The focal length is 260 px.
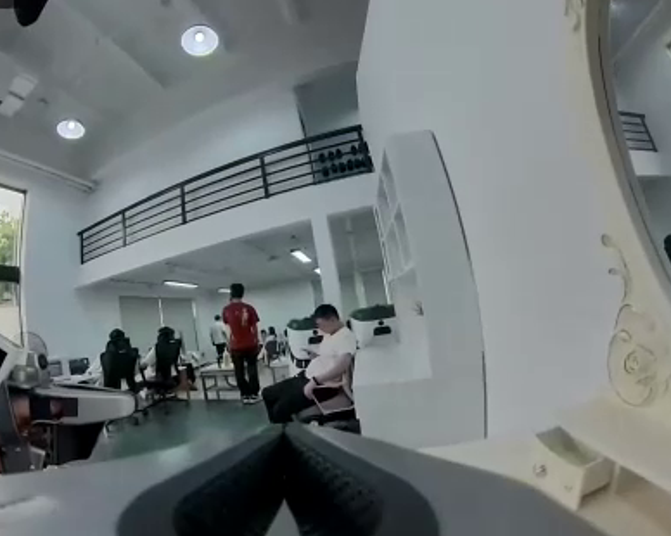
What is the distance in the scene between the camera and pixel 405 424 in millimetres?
1119

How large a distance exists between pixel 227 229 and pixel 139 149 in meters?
3.144

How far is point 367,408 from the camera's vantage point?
1.144 metres

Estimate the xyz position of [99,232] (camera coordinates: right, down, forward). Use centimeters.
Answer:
(-495.3, -89.7, 417.4)

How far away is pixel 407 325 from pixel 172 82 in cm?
561.2

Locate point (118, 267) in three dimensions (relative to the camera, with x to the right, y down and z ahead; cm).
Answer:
(-413.7, -10.5, 395.6)

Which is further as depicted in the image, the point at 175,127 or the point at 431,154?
the point at 175,127

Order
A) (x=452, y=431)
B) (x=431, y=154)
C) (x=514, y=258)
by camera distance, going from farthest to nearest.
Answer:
(x=431, y=154)
(x=452, y=431)
(x=514, y=258)

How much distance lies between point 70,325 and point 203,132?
485.0 cm

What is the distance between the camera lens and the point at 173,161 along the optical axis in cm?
417.2

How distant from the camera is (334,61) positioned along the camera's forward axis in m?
4.022

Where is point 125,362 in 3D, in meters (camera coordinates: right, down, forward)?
(-2.852, 1.273, 2.700)

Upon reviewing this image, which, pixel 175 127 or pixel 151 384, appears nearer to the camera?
pixel 151 384

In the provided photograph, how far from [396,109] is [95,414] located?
7.255 feet

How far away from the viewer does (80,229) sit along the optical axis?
166.66 inches

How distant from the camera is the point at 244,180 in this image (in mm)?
3936

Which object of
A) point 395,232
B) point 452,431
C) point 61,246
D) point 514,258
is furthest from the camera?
point 61,246

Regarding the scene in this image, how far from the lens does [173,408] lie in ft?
10.189

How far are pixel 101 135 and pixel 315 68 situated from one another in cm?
470.7

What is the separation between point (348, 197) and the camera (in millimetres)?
3661

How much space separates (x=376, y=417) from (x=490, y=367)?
22.48 inches

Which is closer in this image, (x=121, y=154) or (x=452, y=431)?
(x=452, y=431)

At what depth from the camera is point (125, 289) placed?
16.018 ft
